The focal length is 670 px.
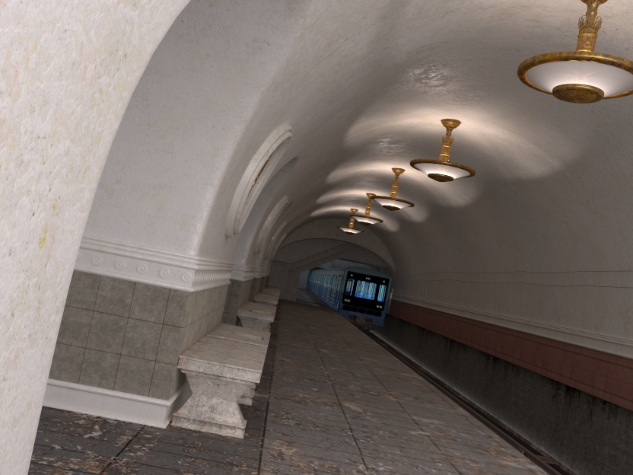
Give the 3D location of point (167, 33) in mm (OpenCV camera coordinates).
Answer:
(-954, -1310, 4319)

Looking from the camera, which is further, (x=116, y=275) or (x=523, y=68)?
(x=523, y=68)

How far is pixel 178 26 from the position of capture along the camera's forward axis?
4.27m

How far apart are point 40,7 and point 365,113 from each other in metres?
8.13

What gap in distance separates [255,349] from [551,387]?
25.5 feet

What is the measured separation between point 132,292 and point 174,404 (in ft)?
3.24

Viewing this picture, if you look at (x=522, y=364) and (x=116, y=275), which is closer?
(x=116, y=275)

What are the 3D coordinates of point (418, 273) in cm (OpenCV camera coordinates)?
(371, 131, 2453)

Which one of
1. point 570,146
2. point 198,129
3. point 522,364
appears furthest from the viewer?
point 522,364

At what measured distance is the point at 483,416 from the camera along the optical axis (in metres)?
14.5

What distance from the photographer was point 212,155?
4796mm

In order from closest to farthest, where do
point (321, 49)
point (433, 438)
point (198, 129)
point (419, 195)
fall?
point (198, 129), point (321, 49), point (433, 438), point (419, 195)

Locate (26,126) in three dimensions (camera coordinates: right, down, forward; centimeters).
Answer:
(-65, -25, 149)

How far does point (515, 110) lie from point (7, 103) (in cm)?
855

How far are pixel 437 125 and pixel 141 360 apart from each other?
23.9ft

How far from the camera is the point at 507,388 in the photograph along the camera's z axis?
14.2m

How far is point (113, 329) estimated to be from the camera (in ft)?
15.7

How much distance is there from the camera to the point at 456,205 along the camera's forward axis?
16.0 metres

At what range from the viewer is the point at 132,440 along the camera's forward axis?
4306mm

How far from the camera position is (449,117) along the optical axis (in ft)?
33.6

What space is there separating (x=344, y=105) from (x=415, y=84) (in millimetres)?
999

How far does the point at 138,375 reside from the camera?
4771 millimetres

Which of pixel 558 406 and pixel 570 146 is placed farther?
pixel 558 406
